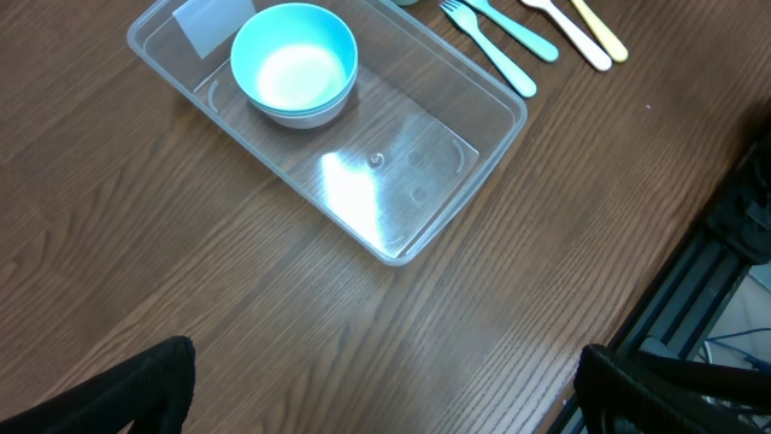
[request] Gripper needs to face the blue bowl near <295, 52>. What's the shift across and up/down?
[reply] 0.099 meters to the left / 0.047 meters up
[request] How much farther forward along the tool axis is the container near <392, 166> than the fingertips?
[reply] about 0.329 meters
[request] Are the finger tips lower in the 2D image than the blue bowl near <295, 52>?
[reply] yes
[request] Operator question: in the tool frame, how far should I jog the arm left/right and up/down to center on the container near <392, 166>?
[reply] 0.006 meters to the right / 0.063 meters down
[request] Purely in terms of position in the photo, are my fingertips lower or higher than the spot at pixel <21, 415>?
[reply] higher
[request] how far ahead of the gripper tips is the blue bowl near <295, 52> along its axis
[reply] about 0.388 meters
